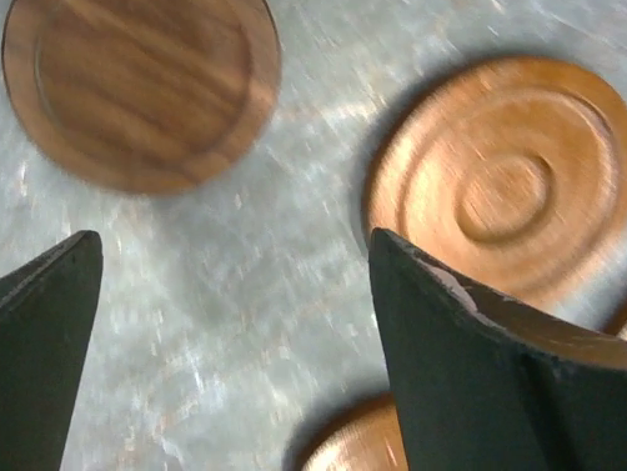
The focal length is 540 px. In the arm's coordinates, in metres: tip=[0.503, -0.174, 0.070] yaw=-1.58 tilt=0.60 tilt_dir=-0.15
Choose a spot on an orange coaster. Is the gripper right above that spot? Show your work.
Orange coaster: at (508, 168)
Spot straight below the gripper: (219, 182)
Gap right in the picture ≈ 0.110 m
Gap up in the picture ≈ 0.004 m
Picture right, in the arm's axes = (cos(yaw), sin(yaw)) = (cos(-1.58), sin(-1.58)) = (-0.009, -1.000)
Picture up, in the arm's axes = (-sin(yaw), cos(yaw)) = (1.000, -0.009)
Move = gap right * picture right + gap up * picture up = 0.110 * (-0.009, -1.000) + 0.004 * (1.000, -0.009) = (0.003, -0.110) m
New position = tip + move = (0.503, -0.174) + (0.003, -0.110) = (0.506, -0.284) m
Distance to move = sqrt(0.003^2 + (-0.110)^2) = 0.110 m
Lined up (within 0.02 m)? 0.110 >= 0.02, so no
